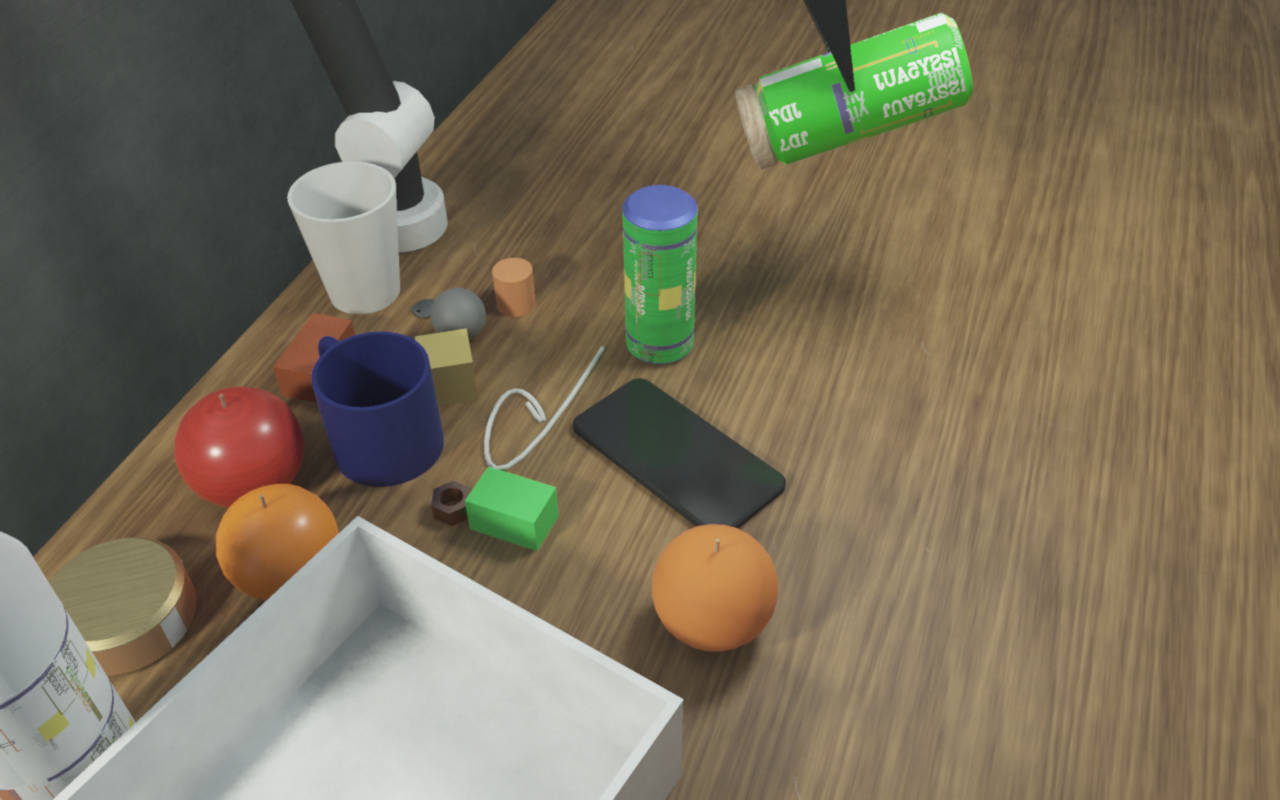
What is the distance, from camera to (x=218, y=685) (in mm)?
609

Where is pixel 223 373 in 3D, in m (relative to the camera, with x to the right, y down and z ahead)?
(-0.322, -0.021, 0.878)

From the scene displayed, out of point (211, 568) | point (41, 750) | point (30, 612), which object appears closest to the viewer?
point (30, 612)

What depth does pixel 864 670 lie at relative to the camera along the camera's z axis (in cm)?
68.2

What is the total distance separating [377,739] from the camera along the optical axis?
649 millimetres

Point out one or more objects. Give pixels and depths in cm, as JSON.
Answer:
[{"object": "nut", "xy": [447, 496], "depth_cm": 77.7}]

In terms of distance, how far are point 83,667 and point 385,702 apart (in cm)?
17.5

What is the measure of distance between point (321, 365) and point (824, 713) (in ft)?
1.32

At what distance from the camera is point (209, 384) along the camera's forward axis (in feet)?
2.85

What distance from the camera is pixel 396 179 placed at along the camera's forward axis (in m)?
0.95

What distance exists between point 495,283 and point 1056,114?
0.61 metres

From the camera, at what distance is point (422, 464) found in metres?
0.79

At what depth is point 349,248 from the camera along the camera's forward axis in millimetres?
871

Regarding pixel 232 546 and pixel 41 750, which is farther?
pixel 232 546

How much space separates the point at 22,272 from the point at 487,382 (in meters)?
0.53

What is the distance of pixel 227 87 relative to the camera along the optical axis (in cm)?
129.3

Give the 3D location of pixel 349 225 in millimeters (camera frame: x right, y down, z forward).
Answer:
(-219, -131, 854)

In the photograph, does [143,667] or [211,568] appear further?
[211,568]
